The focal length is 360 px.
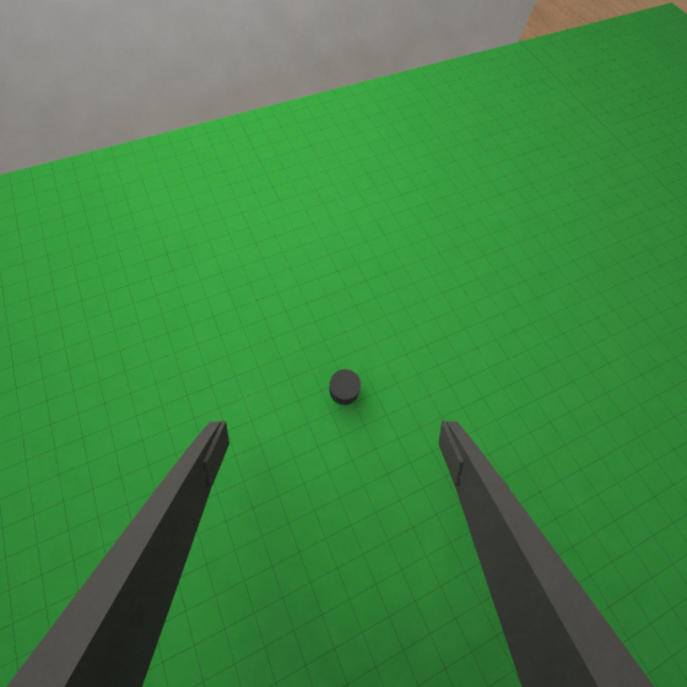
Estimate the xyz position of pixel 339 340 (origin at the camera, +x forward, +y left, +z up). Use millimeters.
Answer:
(264, 3, 2)

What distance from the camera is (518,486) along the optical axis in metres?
0.231

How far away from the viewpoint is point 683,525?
0.745 ft

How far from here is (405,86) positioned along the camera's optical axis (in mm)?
375

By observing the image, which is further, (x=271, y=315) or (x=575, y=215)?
(x=575, y=215)

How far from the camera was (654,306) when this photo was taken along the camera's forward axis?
0.287m

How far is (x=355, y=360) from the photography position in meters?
0.259

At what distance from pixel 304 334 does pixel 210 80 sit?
1.550 feet

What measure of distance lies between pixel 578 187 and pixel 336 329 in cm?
26.5

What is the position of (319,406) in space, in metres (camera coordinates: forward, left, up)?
(0.245, 0.016, -0.043)

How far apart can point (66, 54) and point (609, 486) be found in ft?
2.252

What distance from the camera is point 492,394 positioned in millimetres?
254

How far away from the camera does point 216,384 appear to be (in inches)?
9.75

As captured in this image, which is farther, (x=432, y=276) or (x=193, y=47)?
(x=193, y=47)

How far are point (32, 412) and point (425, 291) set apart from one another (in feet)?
0.927

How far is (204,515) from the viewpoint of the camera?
217 mm

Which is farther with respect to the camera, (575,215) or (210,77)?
(210,77)
